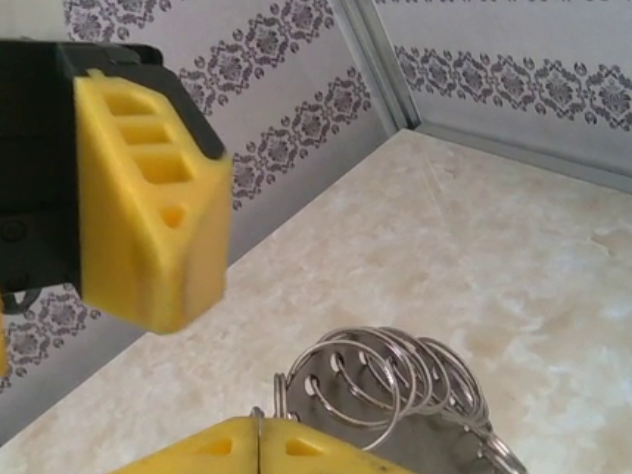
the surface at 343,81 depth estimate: 81.4 cm
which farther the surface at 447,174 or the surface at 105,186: the surface at 447,174
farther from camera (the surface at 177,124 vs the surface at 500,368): the surface at 500,368
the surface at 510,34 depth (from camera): 60.9 cm
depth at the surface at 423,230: 64.9 cm
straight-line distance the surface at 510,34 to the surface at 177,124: 56.5 cm
